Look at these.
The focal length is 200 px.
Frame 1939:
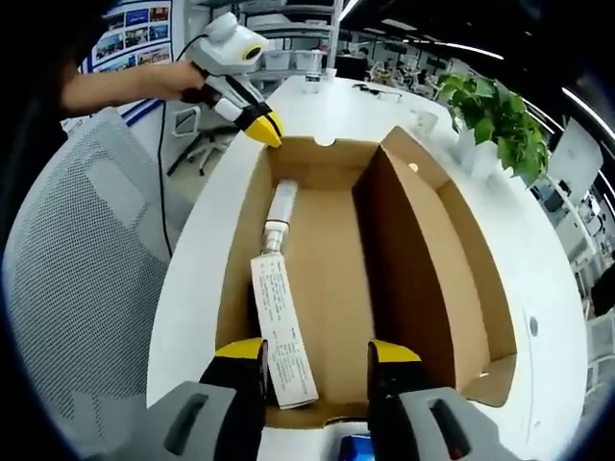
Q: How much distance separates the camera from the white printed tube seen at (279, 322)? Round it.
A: 13 centimeters.
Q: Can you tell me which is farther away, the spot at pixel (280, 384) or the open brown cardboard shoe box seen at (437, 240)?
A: The open brown cardboard shoe box seen at (437, 240).
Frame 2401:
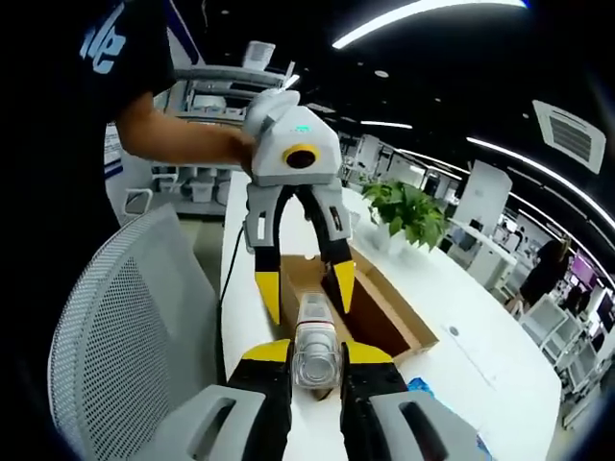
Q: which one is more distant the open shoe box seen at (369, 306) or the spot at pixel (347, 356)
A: The open shoe box seen at (369, 306).
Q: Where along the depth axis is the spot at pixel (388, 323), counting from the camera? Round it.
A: 34 centimeters.
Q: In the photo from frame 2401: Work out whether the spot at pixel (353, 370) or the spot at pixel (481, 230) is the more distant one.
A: The spot at pixel (481, 230).
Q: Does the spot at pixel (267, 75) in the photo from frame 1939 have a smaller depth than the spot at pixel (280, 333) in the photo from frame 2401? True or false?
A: False.
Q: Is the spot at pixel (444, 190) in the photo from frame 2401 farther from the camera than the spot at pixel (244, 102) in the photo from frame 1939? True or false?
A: True.
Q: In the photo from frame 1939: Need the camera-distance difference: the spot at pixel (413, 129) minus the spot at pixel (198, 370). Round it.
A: 39 centimeters.
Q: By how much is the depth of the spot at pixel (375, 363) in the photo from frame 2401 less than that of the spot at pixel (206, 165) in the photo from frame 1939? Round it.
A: 151 centimeters.
